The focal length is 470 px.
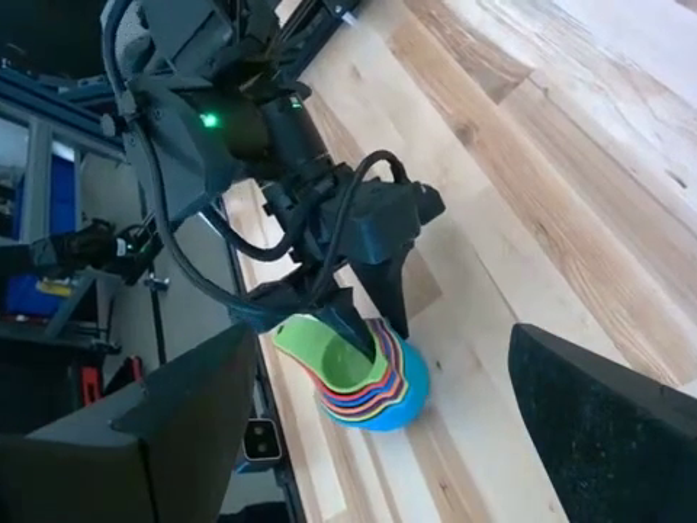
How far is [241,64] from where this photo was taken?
268 mm

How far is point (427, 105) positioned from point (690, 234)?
26.3 cm

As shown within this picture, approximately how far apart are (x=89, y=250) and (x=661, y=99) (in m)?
0.773

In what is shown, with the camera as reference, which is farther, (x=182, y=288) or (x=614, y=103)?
(x=182, y=288)

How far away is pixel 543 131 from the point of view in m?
0.382

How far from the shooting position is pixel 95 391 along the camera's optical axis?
2299 mm

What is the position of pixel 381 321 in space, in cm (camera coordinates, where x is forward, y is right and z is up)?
(36.8, 2.5, -4.7)

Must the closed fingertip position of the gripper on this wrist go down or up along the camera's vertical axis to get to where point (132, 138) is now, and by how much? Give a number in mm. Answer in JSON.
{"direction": "up", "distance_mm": 87}

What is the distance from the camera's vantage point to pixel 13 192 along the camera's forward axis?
265.7cm

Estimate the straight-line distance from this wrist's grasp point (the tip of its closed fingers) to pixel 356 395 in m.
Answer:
0.248

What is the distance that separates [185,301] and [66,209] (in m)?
0.950

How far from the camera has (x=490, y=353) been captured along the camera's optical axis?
0.364m

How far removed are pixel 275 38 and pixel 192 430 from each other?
0.271m

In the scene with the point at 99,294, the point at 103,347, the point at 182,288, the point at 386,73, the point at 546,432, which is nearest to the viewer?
the point at 546,432

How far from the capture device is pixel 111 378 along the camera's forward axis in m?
2.540

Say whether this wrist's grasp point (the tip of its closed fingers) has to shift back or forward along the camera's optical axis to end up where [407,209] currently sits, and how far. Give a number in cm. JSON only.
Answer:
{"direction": "forward", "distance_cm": 17.9}

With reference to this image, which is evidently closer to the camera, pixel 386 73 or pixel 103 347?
pixel 386 73

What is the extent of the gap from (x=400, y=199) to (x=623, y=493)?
0.738 feet

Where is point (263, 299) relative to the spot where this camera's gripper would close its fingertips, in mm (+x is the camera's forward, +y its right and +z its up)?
(180, -61, -4)

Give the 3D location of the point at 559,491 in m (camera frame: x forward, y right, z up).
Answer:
(0.087, 0.039, -0.043)

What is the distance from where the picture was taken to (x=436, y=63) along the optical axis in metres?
0.480

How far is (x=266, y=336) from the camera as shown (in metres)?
0.552

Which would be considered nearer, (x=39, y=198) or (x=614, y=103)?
(x=614, y=103)

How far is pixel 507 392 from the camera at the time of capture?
34.7cm

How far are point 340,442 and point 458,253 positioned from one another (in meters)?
0.206

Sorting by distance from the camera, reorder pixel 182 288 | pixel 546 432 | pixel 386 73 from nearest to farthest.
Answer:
pixel 546 432 → pixel 386 73 → pixel 182 288

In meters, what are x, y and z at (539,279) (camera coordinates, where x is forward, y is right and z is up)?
(0.353, 0.142, -0.014)
